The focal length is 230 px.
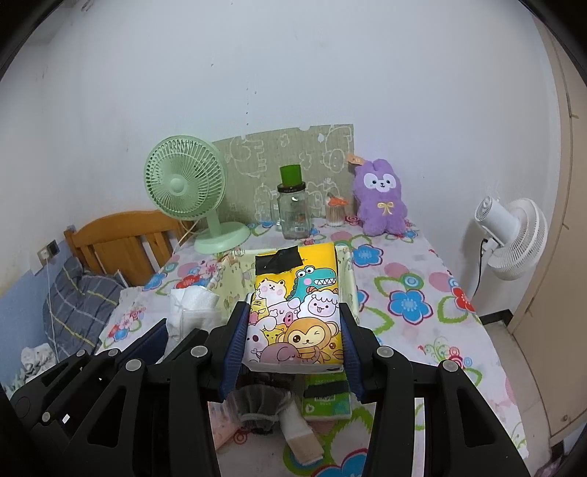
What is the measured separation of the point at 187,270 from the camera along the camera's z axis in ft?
1.721

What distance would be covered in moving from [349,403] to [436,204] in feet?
2.242

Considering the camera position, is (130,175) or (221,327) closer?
(221,327)

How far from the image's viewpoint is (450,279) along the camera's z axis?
0.366 metres

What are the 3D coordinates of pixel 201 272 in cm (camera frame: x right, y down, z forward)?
(-21.7, 5.0, 51.1)

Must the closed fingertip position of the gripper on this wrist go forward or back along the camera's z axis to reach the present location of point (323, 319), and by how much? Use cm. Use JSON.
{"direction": "back", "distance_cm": 2.7}

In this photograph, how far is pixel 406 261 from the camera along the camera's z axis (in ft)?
1.442

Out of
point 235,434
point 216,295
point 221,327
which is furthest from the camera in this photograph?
point 235,434

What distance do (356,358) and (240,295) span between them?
321 millimetres

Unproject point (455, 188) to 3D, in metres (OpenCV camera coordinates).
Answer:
(0.551, -0.214, 0.592)

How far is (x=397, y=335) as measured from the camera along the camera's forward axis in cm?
28.9

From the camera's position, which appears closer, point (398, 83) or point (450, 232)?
point (398, 83)

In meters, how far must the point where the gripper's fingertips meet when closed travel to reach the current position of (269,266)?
0.032

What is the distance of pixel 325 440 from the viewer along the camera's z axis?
0.181 meters

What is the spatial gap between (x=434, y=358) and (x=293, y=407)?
0.649ft

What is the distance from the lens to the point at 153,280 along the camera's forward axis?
1.652 ft

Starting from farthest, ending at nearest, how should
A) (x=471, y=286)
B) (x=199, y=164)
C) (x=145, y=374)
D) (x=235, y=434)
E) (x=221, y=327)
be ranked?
(x=471, y=286)
(x=199, y=164)
(x=235, y=434)
(x=221, y=327)
(x=145, y=374)

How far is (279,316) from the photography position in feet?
0.358

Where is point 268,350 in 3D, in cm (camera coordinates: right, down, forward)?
(-1.1, 4.6, 9.8)

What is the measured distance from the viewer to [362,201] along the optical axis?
561mm

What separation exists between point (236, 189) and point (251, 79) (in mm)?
350

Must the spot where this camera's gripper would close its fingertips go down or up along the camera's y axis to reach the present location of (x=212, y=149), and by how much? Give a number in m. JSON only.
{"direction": "up", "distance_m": 0.257}

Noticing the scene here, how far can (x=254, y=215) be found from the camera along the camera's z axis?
2.367 ft

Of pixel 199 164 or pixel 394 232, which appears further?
pixel 394 232

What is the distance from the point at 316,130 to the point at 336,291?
1.922 ft

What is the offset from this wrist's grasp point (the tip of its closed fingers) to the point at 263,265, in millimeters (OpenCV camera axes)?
(-18, -28, 6)

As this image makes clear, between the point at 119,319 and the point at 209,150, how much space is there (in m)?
0.425
